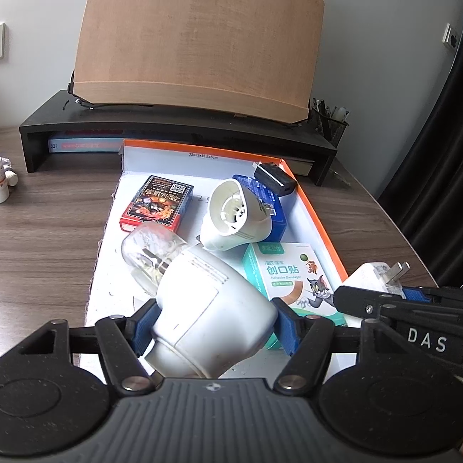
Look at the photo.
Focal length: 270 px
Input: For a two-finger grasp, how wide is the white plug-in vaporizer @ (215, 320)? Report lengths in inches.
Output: Approx. 1.9 inches.
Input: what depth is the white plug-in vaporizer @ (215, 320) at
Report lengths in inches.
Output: Approx. 4.3 inches.
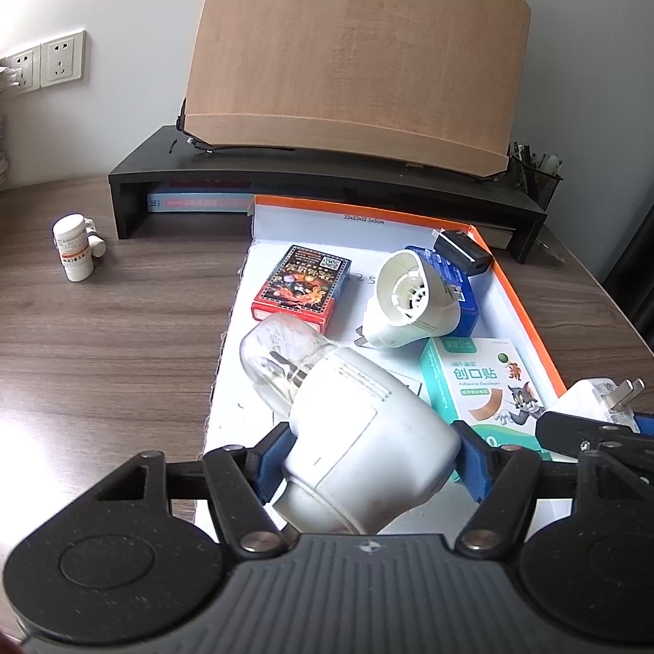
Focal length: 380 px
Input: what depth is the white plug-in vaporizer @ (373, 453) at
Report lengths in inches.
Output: Approx. 4.3 inches.
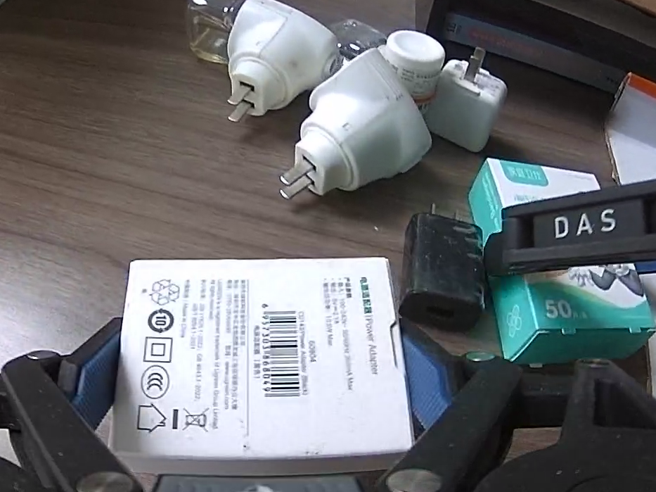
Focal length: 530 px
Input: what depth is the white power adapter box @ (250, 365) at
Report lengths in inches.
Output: Approx. 4.9 inches.
